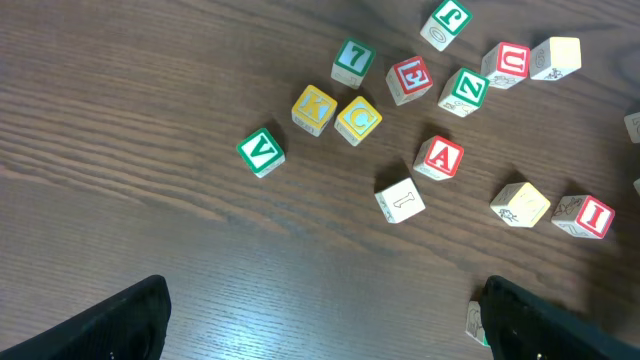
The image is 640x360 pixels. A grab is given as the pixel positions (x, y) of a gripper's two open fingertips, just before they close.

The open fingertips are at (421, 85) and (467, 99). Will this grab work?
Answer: No

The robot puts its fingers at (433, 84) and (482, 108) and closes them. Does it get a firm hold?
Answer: Yes

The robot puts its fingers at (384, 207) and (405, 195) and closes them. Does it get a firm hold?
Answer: No

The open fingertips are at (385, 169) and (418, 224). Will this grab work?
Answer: Yes

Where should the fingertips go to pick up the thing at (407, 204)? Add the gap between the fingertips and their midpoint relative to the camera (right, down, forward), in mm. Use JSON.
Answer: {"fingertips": [[370, 213], [419, 189]], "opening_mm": 52, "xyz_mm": [67, 19, 300]}

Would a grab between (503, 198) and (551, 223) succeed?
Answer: No

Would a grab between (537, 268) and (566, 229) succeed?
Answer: No

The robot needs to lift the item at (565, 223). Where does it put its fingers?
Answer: [[554, 244], [594, 191]]

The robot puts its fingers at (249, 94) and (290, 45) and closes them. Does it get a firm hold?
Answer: No

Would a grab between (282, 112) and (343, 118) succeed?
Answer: No

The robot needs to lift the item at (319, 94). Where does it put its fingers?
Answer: [[291, 136], [334, 94]]

